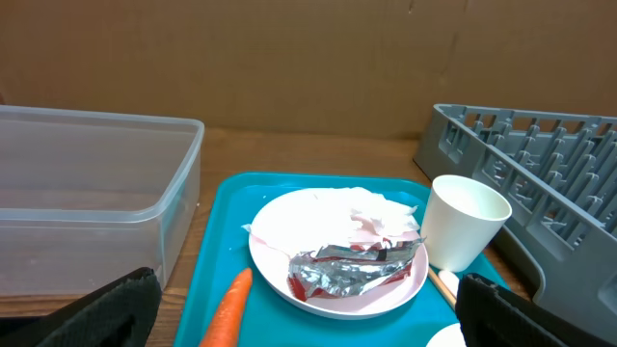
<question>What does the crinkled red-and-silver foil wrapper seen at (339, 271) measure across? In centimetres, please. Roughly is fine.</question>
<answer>Probably around 4 centimetres.</answer>
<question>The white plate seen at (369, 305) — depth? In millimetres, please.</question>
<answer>Roughly 277 millimetres from the viewpoint.</answer>
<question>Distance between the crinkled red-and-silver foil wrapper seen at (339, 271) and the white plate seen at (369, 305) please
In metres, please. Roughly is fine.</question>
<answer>I get 0.04 metres.</answer>
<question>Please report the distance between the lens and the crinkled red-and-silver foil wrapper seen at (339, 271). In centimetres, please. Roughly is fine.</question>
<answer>Looks like 27 centimetres.</answer>
